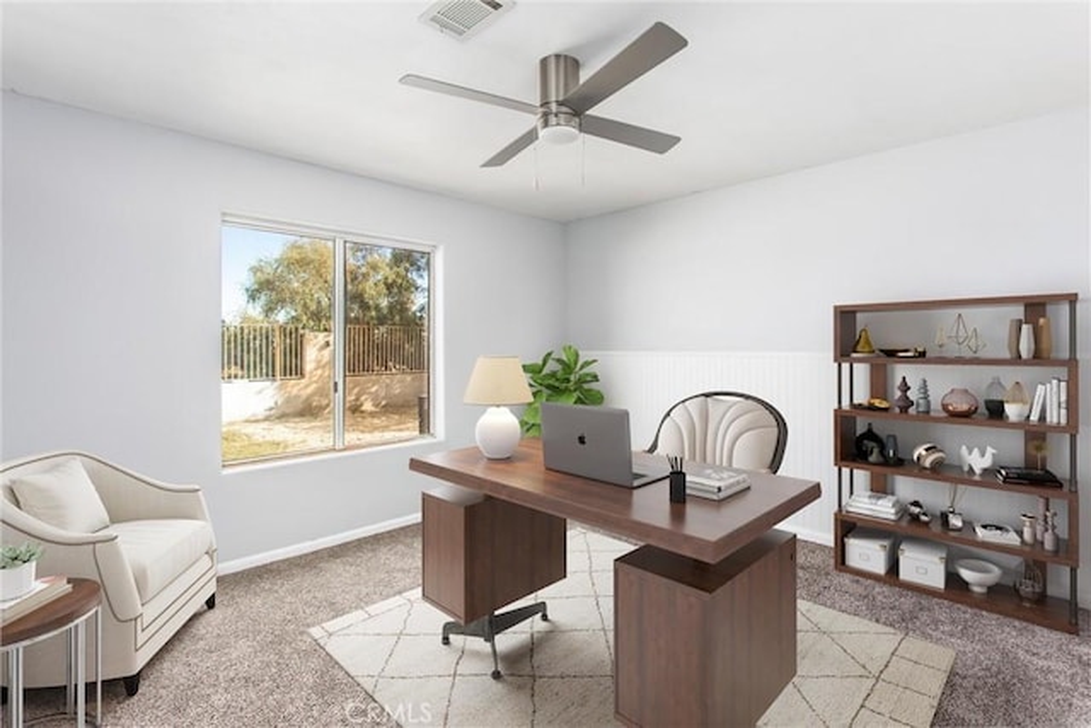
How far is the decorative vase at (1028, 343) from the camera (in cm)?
261.9
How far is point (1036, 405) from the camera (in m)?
2.625
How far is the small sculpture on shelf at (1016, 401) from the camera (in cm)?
266.0
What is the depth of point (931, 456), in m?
2.943
